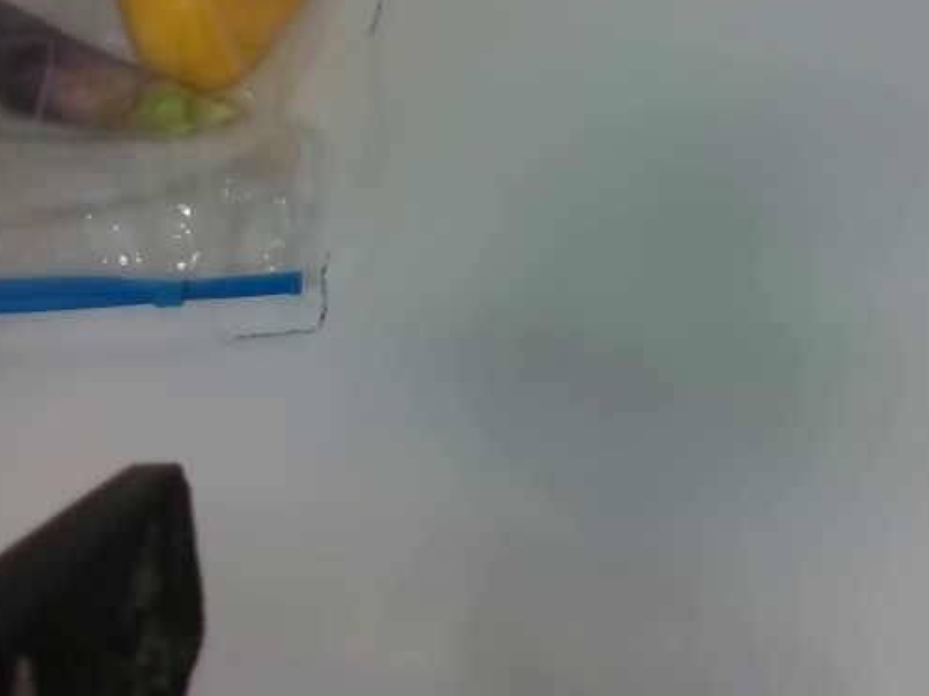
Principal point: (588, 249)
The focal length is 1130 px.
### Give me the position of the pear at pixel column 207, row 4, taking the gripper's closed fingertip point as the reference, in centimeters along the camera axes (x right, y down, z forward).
(-16.8, -13.7, 38.0)

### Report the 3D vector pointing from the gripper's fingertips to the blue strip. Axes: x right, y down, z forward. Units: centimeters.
(-22.2, -1.2, 34.5)

